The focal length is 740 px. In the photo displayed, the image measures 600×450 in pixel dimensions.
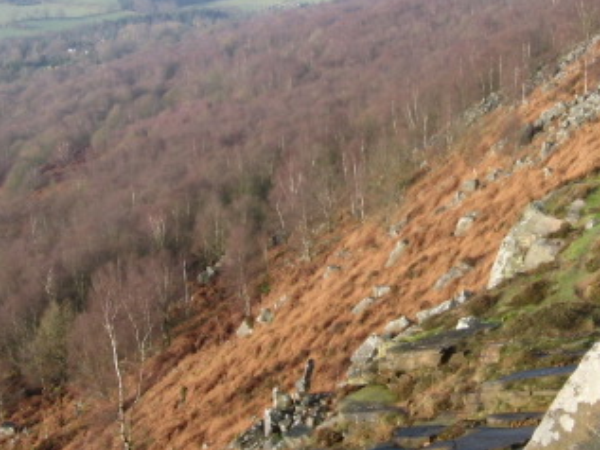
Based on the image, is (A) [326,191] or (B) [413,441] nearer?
(B) [413,441]

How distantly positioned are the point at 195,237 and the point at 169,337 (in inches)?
733

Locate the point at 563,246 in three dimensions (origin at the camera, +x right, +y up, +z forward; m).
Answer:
(9.65, -0.84, 26.25)

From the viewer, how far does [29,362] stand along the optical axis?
218 ft

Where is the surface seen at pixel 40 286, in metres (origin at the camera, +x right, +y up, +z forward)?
(-24.35, -5.71, 76.63)

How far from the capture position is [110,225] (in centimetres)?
8388

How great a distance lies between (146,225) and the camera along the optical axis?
8351cm

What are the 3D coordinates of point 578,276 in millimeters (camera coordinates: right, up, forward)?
(8777, -1680, 22552)

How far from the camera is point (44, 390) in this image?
63.6 m

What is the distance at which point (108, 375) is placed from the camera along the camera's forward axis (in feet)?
186

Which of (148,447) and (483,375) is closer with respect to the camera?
(483,375)

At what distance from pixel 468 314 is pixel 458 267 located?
1369 cm

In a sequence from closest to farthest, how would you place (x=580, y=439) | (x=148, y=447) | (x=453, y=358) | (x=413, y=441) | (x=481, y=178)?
(x=580, y=439) → (x=413, y=441) → (x=453, y=358) → (x=148, y=447) → (x=481, y=178)

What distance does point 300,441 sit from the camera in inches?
792

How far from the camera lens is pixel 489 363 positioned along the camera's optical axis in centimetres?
1710

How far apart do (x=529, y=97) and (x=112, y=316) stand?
1720 inches

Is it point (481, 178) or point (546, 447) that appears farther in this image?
point (481, 178)

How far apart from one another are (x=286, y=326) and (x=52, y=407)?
21585 millimetres

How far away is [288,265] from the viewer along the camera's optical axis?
2677 inches

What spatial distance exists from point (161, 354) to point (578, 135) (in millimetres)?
36445

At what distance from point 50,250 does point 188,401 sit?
4394 cm

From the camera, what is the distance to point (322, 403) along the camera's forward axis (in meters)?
23.6

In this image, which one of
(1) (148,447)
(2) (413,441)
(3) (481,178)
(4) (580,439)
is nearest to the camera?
(4) (580,439)
